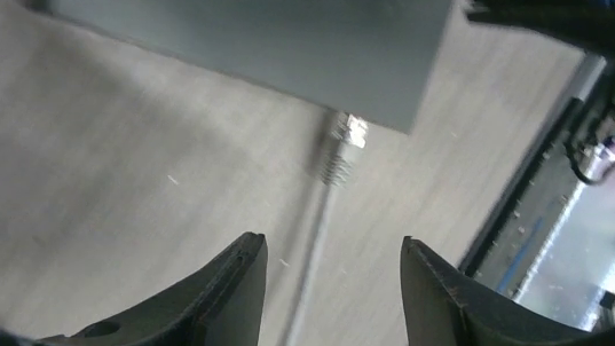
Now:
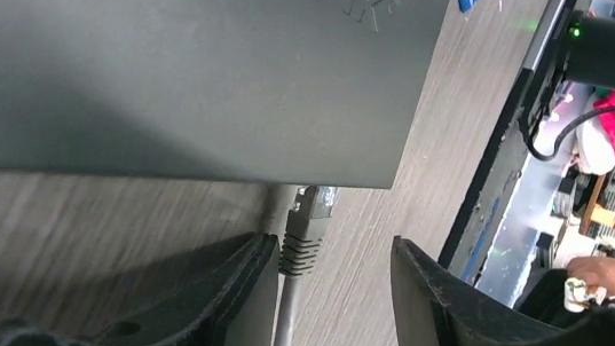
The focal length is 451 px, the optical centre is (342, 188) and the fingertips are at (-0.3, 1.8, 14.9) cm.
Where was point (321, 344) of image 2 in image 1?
[344, 261]
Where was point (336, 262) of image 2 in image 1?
[361, 199]
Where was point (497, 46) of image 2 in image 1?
[534, 58]
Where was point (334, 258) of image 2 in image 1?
[361, 196]
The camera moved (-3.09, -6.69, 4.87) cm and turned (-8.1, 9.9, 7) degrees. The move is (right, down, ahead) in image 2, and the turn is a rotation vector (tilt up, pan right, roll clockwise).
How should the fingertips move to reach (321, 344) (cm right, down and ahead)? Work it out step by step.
In image 1: (344, 261)
Lens distortion: small
With the camera's turn undone = (344, 261) rotated by (8.1, -9.9, -7) degrees = (271, 201)
Shift in y = 201 − 344 = -143 px
Pixels from centre = 201 − 188 = 13 px
Depth = (focal length × move down − pixels from centre × move ahead) / shift = (451 × (-6.69) − 13 × 4.87) / (-143) = (-3017.19 − 63.31) / (-143) = -3080.5 / (-143) = 21.5 cm
Right of the camera = (x − centre x) × depth / focal length = (321 − 342) × 21.5 / 451 = -1.0 cm
Down from the camera = (y − centre y) × depth / focal length = (344 − 188) × 21.5 / 451 = 7.4 cm
Offset = (right, down, depth) − fingertips = (-1.0, 7.4, 21.5) − (-0.3, 1.8, 14.9) = (-0.7, 5.6, 6.6) cm
Between the fingers? no
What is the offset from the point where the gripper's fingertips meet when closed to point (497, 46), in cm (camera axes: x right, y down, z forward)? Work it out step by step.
In image 1: (534, 58)
Lens distortion: small
With the camera's turn undone = (534, 58) rotated by (8.1, -9.9, -7) degrees = (435, -23)
Shift in y = -23 − 46 = -69 px
Pixels from centre = -23 − 188 = -211 px
Depth = (focal length × move down − pixels from centre × move ahead) / shift = (451 × (-6.69) − (-211) × 4.87) / (-69) = (-3017.19 − (-1027.57)) / (-69) = -1989.62 / (-69) = 28.8 cm
Right of the camera = (x − centre x) × depth / focal length = (497 − 342) × 28.8 / 451 = 9.9 cm
Down from the camera = (y − centre y) × depth / focal length = (46 − 188) × 28.8 / 451 = -9.1 cm
Offset = (right, down, depth) − fingertips = (9.9, -9.1, 28.8) − (-0.3, 1.8, 14.9) = (10.2, -10.9, 13.9) cm
Between the fingers? no
